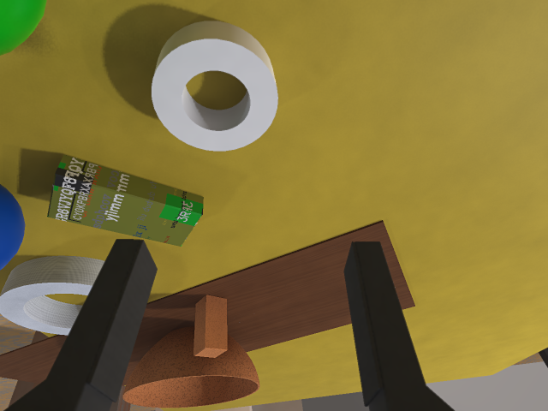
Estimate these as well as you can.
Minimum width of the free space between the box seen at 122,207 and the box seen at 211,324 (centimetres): 11.2
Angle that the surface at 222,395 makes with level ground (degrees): 80
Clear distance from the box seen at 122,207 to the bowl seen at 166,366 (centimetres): 16.4
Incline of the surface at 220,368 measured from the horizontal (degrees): 82
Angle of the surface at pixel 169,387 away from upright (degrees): 23
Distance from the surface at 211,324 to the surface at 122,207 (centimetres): 16.9
